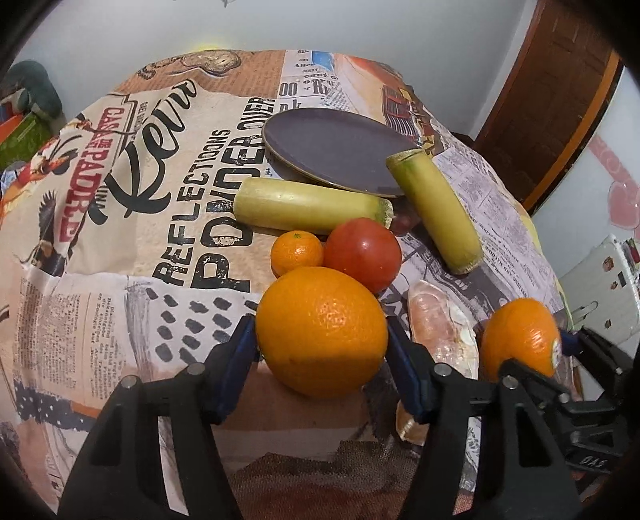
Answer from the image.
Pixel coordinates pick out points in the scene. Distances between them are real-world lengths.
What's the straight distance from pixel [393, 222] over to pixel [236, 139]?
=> ~7.6 inches.
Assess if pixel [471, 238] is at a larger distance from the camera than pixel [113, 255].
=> Yes.
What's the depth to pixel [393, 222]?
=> ~7.6 inches.
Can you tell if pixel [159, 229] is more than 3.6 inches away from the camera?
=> Yes.
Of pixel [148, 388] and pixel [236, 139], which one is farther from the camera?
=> Pixel [236, 139].
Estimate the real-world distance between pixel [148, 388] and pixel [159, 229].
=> ~5.3 inches.
